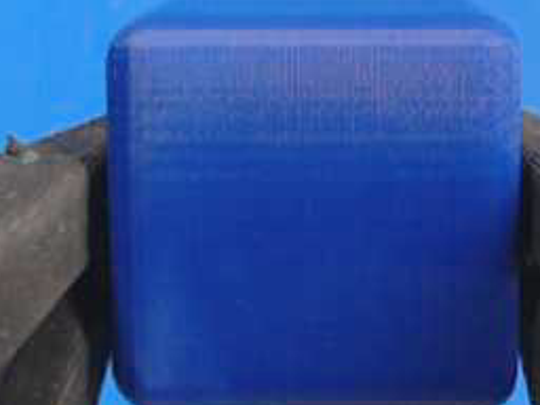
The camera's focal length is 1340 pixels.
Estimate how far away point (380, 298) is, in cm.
13.7
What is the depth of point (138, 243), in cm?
13.7
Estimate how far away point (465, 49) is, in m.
0.135
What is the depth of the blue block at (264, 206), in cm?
13.7
